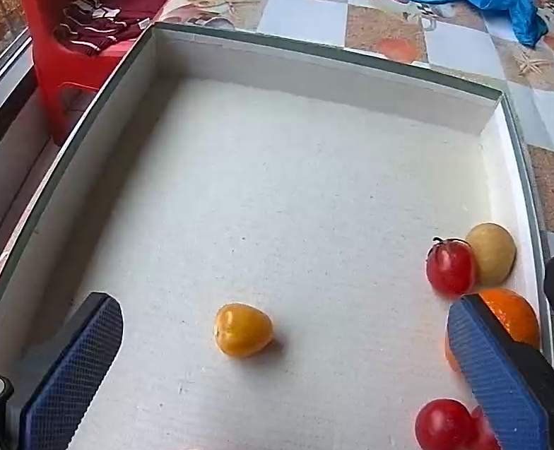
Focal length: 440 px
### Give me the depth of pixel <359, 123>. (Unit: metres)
About 0.236 m from the camera.

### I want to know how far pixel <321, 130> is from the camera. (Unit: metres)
Depth: 0.231 m.

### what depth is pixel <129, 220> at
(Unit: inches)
It's roughly 7.6 in from the lens.

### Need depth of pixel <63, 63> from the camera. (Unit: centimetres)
Roughly 70.0 cm.

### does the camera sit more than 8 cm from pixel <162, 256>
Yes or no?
Yes.

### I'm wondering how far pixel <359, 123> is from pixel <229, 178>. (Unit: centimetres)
Approximately 8.1 cm.

